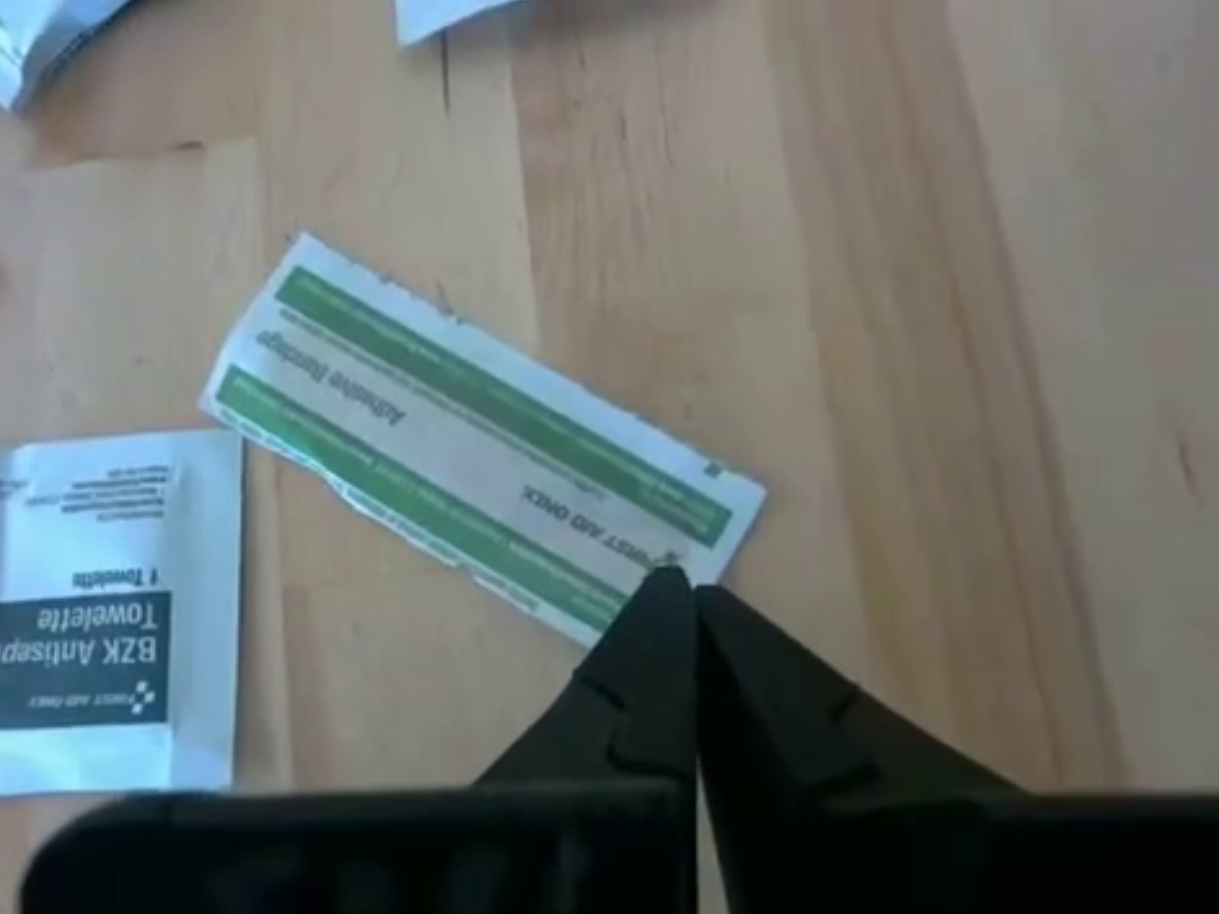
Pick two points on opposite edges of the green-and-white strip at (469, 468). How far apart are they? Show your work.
True size: about 3.4 cm
Edges: (425, 548), (529, 360)
Apparent size = sqrt((529 - 425)^2 + (548 - 360)^2) = 215 px
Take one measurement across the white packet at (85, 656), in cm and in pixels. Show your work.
True size: about 5.6 cm
Edges: (85, 441), (85, 791)
Apparent size = 791 - 441 = 350 px
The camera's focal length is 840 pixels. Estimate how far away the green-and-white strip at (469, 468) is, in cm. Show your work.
Distance from the camera = focal length * true size / apparent size = 840 * 3.4 / 215 = 13.3 cm
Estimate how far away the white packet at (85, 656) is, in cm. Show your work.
Distance from the camera = focal length * true size / apparent size = 840 * 5.6 / 350 = 13.4 cm
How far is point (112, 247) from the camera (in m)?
0.144
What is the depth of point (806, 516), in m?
0.129
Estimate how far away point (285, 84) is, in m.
0.146
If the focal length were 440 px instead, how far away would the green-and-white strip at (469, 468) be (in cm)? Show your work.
Distance from the camera = focal length * true size / apparent size = 440 * 3.4 / 215 = 7.0 cm
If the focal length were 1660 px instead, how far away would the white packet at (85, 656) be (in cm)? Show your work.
Distance from the camera = focal length * true size / apparent size = 1660 * 5.6 / 350 = 26.6 cm
